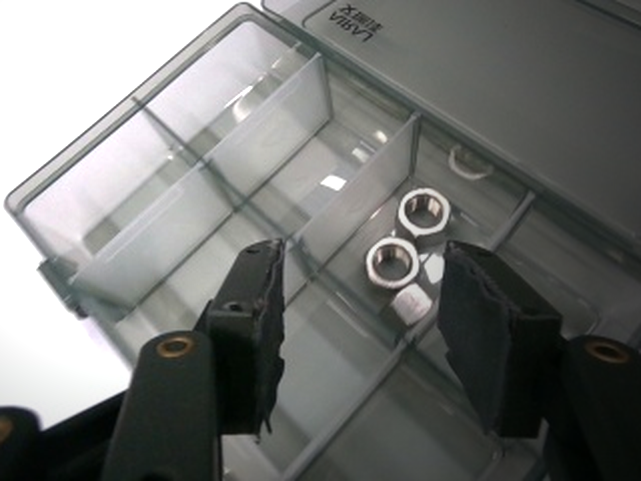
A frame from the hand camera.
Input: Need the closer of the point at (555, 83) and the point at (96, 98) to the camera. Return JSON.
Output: {"value": "point at (555, 83)"}
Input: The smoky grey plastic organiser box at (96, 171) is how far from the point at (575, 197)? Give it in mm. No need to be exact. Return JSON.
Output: {"value_mm": 202}
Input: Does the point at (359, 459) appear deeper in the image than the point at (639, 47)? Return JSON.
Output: {"value": false}
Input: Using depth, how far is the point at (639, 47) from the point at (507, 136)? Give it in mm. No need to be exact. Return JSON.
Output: {"value_mm": 79}
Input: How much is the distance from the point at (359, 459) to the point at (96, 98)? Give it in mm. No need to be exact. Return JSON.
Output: {"value_mm": 224}
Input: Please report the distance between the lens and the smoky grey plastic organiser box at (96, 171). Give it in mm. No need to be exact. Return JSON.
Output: {"value_mm": 189}
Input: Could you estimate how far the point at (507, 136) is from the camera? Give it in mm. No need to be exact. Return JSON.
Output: {"value_mm": 192}
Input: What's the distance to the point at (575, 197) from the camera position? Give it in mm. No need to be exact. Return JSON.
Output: {"value_mm": 175}
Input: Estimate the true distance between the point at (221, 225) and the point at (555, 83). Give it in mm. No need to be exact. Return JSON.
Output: {"value_mm": 167}
